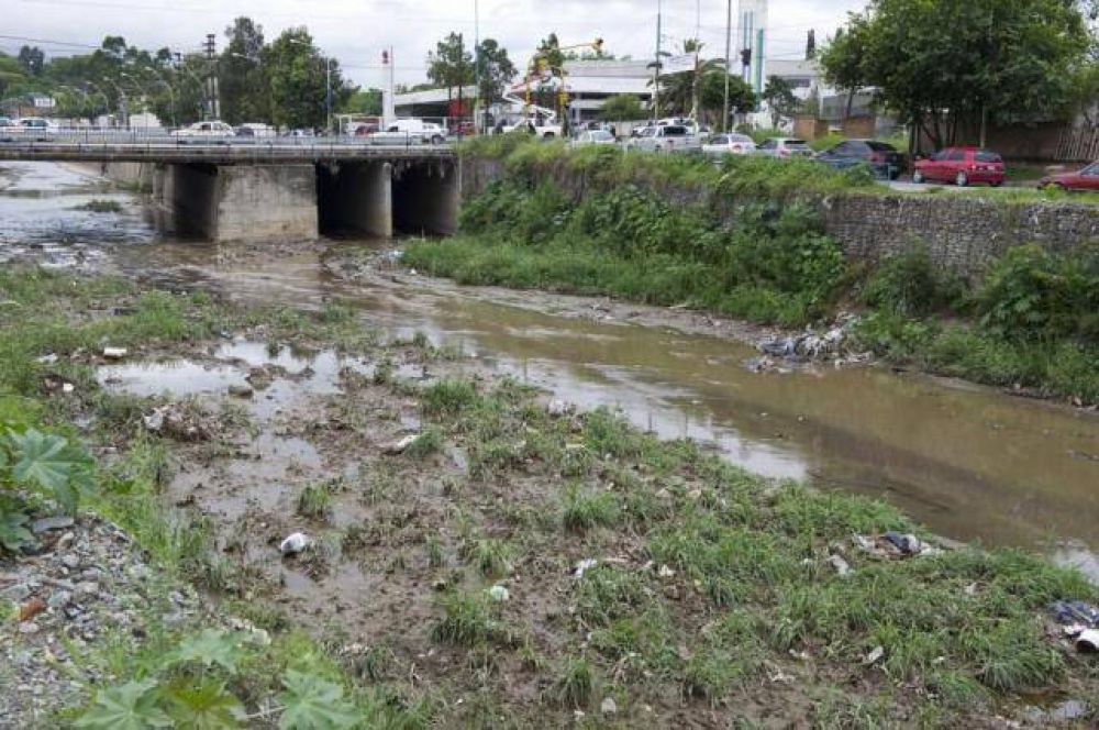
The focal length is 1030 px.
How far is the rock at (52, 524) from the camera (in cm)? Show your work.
Opposite edges: (32, 528), (74, 519)
Real size ≈ 32.2 cm
Apparent size = √((74 − 32)² + (528 − 519)²) = 43 px
Depth = focal length × real size / apparent size = 1030 × 32.2 / 43 = 771.3 cm
